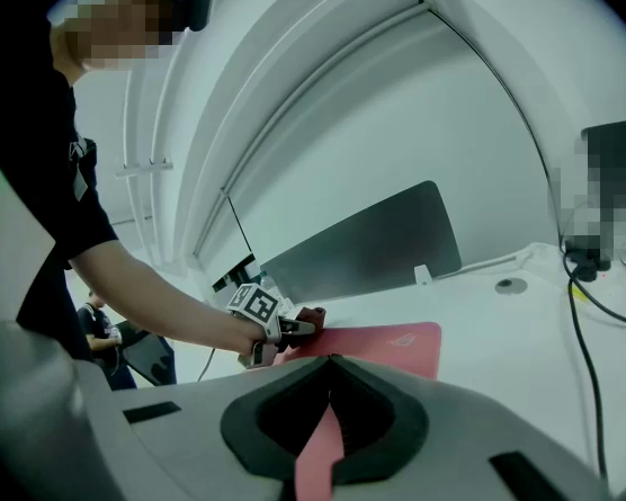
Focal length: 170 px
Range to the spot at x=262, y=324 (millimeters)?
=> 299 mm
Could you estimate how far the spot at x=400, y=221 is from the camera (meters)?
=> 0.399 m
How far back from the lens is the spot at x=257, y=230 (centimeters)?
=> 128.2 cm
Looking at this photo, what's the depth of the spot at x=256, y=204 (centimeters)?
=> 120.7 cm
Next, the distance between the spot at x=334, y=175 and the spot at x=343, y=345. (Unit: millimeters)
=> 717 mm
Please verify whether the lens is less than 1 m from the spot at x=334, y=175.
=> yes
